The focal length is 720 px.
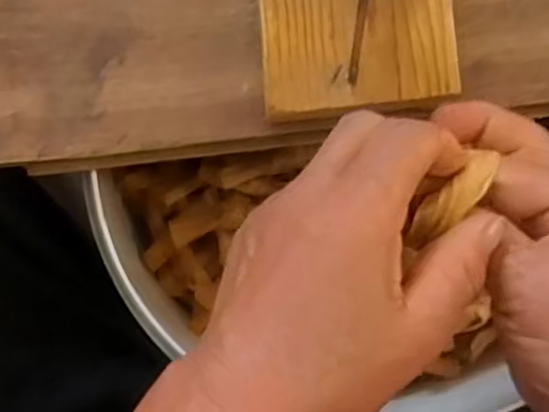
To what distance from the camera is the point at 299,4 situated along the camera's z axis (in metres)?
0.340

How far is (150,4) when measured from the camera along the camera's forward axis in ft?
1.159

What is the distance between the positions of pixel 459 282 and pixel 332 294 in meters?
0.046

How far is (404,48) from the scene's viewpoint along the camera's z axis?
0.344 m

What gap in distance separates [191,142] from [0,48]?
108 mm

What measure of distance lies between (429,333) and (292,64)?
0.149m

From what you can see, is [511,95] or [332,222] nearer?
[332,222]

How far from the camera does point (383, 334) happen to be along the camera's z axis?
236mm

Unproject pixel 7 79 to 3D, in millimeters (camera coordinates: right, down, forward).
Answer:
(-134, -64, 345)

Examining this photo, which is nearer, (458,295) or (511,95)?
(458,295)

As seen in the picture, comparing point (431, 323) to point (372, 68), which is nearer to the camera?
point (431, 323)

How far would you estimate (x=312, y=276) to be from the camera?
0.236 meters

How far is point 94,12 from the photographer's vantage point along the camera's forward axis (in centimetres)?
35.0

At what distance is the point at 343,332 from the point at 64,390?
0.635 feet

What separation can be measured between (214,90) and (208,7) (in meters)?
0.042

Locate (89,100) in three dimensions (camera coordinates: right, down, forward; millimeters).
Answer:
(-92, -53, 349)

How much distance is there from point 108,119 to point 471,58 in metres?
0.180

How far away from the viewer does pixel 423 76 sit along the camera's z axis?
0.344m

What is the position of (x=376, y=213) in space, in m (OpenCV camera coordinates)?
(0.033, 0.002, 0.240)

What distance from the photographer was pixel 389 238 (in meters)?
0.240

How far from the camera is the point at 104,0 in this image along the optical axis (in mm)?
351
